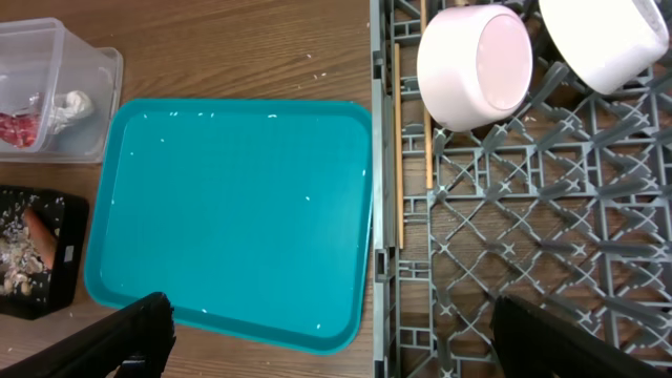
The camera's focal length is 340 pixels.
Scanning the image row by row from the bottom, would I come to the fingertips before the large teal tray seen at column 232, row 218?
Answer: Yes.
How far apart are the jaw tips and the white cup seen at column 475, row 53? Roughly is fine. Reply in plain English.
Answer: Estimated at 26 cm.
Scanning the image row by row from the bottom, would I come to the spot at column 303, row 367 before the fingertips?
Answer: Yes.
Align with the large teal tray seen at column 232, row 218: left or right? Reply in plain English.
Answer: Left.
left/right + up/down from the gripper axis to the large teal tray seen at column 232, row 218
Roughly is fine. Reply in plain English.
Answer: The gripper should go 14 cm left and 16 cm down.
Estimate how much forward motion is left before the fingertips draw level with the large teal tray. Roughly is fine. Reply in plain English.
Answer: 32 cm.
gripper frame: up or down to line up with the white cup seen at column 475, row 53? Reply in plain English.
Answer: In the gripper's frame, pointing straight at the white cup seen at column 475, row 53 requires the gripper to move up.
